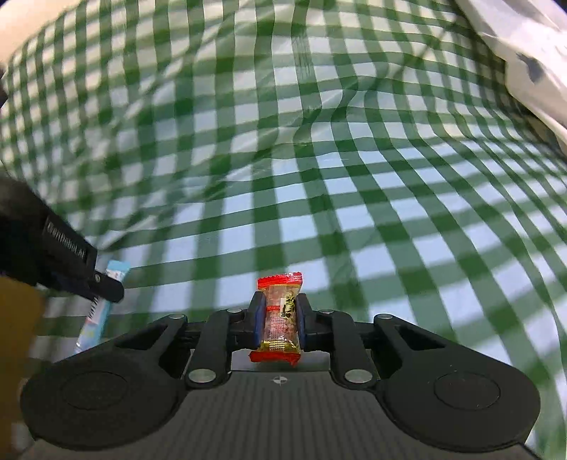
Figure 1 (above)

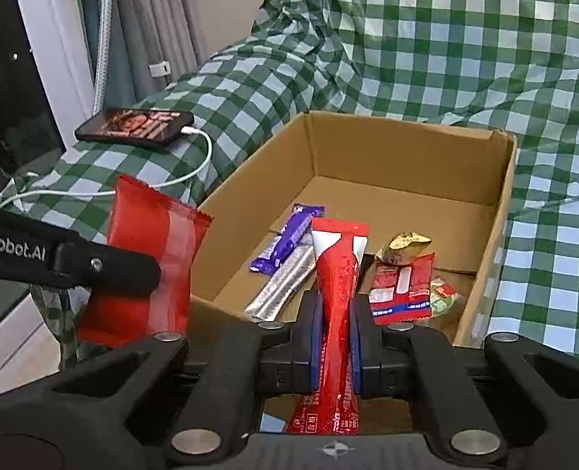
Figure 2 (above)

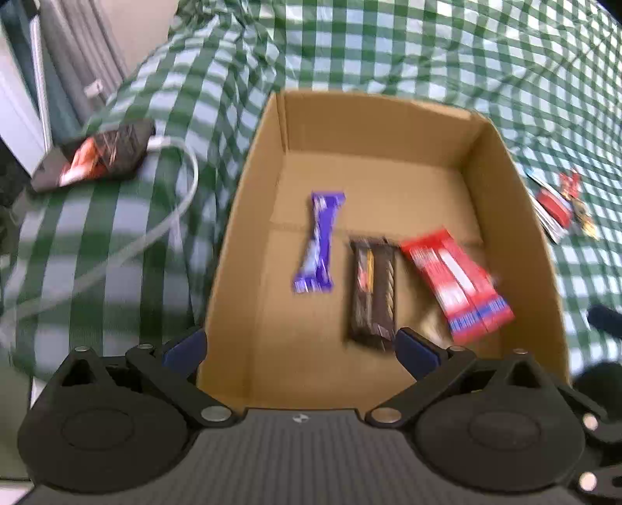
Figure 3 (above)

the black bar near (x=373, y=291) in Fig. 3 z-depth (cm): 28
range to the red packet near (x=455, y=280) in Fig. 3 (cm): 25
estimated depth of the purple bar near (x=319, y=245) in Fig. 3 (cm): 30
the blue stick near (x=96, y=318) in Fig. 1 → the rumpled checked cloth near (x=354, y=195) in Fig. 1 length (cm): 28
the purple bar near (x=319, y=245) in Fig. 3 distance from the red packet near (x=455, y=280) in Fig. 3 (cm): 14
